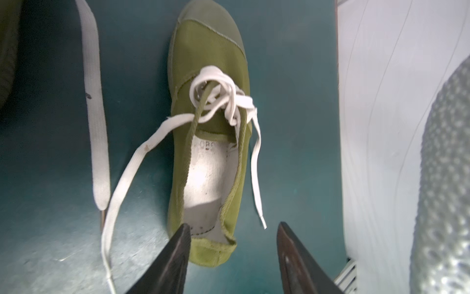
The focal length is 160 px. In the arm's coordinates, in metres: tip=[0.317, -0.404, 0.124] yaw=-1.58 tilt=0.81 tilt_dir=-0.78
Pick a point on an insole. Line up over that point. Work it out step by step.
Insole: at (214, 156)
Going straight down, the gripper lands at: (174, 198)
Offset right in the picture ~ 0.044 m
Offset up in the picture ~ 0.042 m
Picture right, in the arm's axes = (cos(yaw), sin(yaw)) = (cos(-1.58), sin(-1.58)) = (-0.009, -1.000)
Picture up, in the arm's axes = (-sin(yaw), cos(yaw)) = (1.000, -0.009)
Move = offset right * picture right + offset up * picture up = 0.044 * (-0.009, -1.000) + 0.042 * (1.000, -0.009) = (0.042, -0.044) m
Target = tip + move = (0.317, -0.404) + (0.042, -0.044) = (0.359, -0.448) m
Distance to move = sqrt(0.042**2 + (-0.044)**2) = 0.061 m
Lined up to begin with (within 0.02 m)? 0.061 >= 0.02, so no
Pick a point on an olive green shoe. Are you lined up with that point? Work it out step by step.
Olive green shoe: at (208, 67)
Going straight down, the gripper lands at: (174, 198)
Offset right in the picture ~ 0.001 m
Offset up in the picture ~ 0.109 m
Picture right, in the arm's axes = (cos(yaw), sin(yaw)) = (cos(-1.58), sin(-1.58)) = (-0.009, -1.000)
Picture up, in the arm's axes = (-sin(yaw), cos(yaw)) = (1.000, -0.009)
Move = offset right * picture right + offset up * picture up = 0.001 * (-0.009, -1.000) + 0.109 * (1.000, -0.009) = (0.109, -0.002) m
Target = tip + move = (0.317, -0.404) + (0.109, -0.002) = (0.426, -0.406) m
Distance to move = sqrt(0.109**2 + (-0.002)**2) = 0.109 m
Lined up (within 0.02 m)? 0.109 >= 0.02, so no
